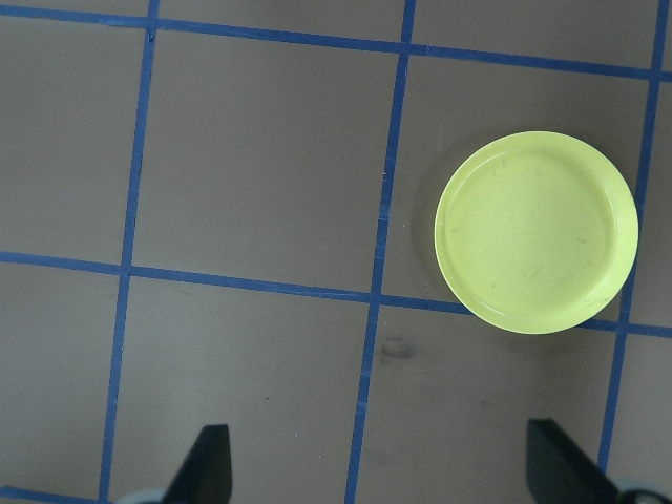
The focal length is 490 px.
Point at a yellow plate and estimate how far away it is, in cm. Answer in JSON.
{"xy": [536, 232], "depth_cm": 45.7}
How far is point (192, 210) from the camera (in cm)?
46.7
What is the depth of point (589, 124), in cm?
45.4
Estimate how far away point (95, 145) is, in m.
0.467
